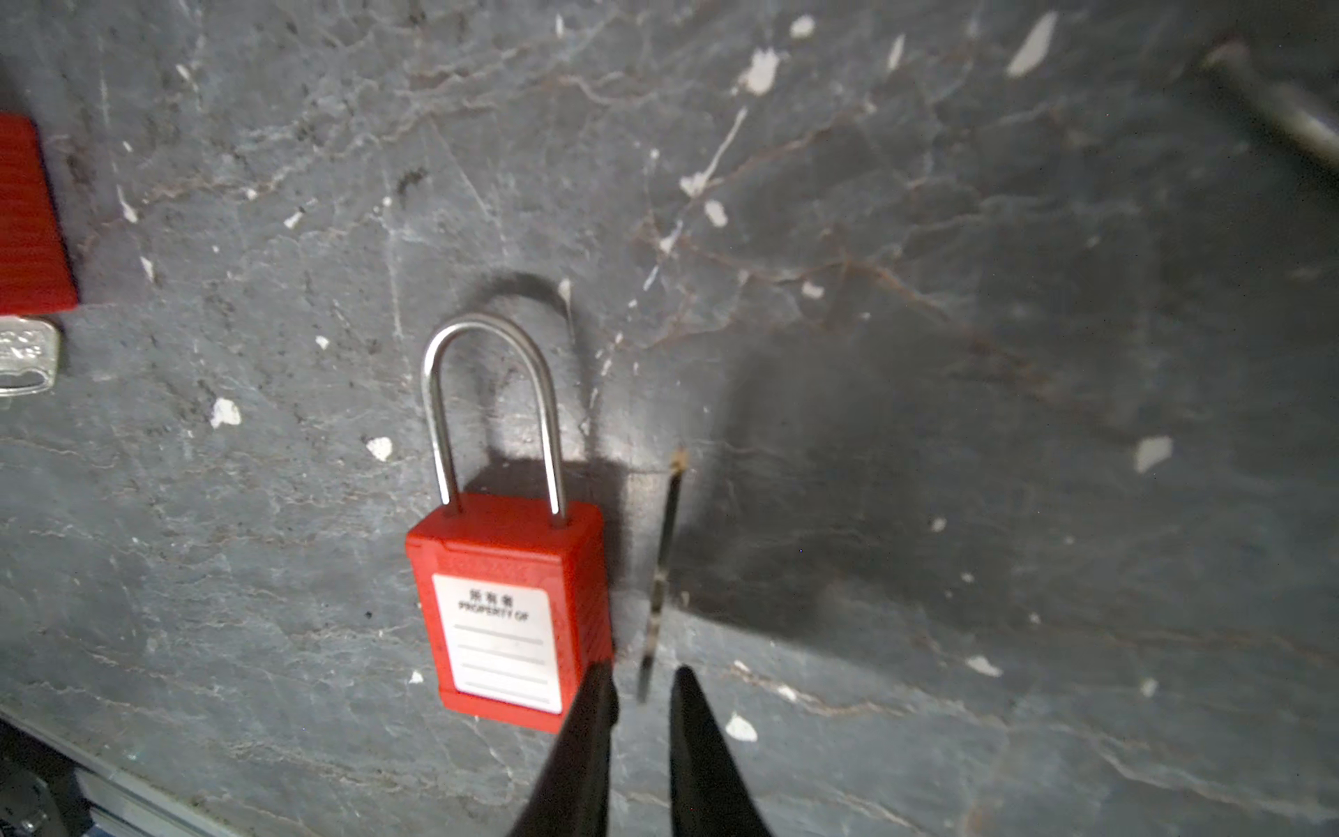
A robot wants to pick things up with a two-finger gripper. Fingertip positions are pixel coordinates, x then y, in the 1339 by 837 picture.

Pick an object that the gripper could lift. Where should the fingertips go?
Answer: [[411, 504], [651, 526]]

